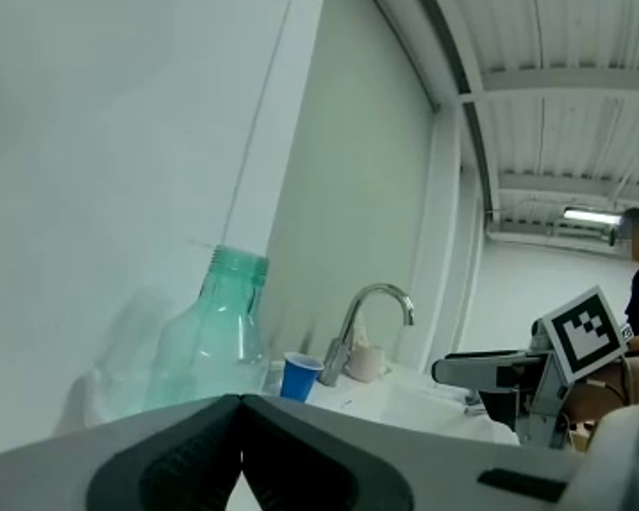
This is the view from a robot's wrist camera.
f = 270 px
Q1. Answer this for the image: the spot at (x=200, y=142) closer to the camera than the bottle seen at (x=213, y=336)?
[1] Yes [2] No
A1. 2

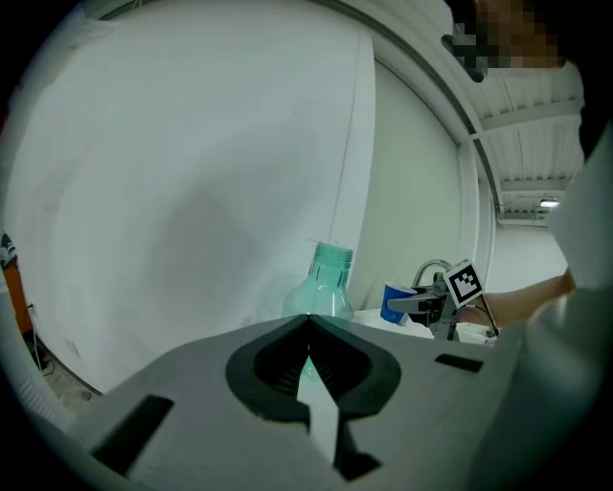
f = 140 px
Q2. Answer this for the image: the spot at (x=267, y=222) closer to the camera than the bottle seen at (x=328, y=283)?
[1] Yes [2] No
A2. 2

